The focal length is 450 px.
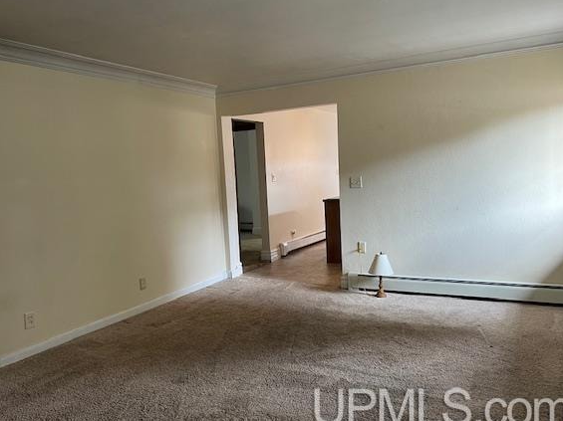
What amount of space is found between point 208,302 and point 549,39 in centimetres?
378

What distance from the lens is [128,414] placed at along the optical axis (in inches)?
96.0

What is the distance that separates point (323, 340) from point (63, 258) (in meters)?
2.12

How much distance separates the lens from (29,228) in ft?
10.7

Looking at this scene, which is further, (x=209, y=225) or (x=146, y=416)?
(x=209, y=225)

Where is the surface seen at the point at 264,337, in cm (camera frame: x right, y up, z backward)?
(-13, -99, -348)

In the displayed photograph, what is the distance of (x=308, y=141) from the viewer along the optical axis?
756 cm

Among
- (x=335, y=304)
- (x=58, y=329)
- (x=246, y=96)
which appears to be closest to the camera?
(x=58, y=329)

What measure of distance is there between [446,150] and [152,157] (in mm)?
2786

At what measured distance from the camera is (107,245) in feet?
12.8

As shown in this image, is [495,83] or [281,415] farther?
[495,83]

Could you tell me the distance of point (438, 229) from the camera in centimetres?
436

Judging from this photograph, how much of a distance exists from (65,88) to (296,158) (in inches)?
163

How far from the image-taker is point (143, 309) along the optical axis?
4.25 metres

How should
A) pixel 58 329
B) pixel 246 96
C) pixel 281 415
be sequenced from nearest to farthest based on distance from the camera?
pixel 281 415 < pixel 58 329 < pixel 246 96

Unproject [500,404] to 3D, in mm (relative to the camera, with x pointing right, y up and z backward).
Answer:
(1163, -1032, -2418)

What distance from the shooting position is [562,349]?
10.0 feet

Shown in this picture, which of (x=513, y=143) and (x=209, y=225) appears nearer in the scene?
(x=513, y=143)

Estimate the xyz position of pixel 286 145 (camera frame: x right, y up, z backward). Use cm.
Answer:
(7, 98, -686)

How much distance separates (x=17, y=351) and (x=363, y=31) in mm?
3384

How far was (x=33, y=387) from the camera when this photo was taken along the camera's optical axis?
2.78m

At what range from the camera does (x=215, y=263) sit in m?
5.30

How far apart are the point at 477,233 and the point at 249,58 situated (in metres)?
2.59
